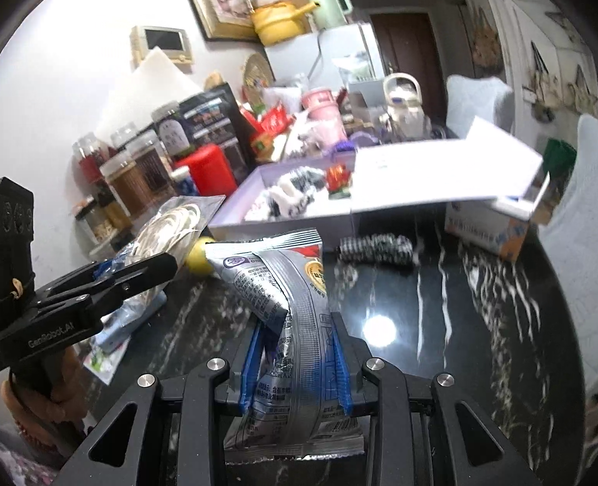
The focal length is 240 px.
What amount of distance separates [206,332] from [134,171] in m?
0.27

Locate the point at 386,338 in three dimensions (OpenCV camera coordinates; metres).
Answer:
(0.084, 0.090, 0.203)

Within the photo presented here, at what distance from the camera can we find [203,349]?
0.805ft

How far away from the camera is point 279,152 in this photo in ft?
1.71

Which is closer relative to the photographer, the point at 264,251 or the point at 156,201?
the point at 264,251

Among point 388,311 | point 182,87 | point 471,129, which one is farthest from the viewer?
point 182,87

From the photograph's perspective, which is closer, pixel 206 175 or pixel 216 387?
pixel 216 387

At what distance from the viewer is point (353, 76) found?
1.950 feet

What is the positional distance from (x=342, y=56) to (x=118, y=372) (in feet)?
4.11

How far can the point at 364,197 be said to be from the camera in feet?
0.94

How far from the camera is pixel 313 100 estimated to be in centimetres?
50.0

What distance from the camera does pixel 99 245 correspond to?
0.34 metres

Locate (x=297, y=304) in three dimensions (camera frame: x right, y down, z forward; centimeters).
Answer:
(-0.1, 2.6, 9.7)

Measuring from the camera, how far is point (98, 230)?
34.3 cm

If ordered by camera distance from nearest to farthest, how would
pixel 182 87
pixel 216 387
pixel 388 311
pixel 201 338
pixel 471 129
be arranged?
1. pixel 216 387
2. pixel 388 311
3. pixel 201 338
4. pixel 471 129
5. pixel 182 87

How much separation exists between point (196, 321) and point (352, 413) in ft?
0.91

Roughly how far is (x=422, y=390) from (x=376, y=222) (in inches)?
11.92

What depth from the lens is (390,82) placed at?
0.47 metres

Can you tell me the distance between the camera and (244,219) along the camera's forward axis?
448 mm

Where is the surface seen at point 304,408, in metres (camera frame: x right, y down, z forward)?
(0.002, 0.066, 0.079)

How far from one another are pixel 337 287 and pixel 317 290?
17.1cm

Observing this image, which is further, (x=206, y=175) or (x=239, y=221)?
(x=239, y=221)

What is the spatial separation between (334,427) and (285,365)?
37 millimetres
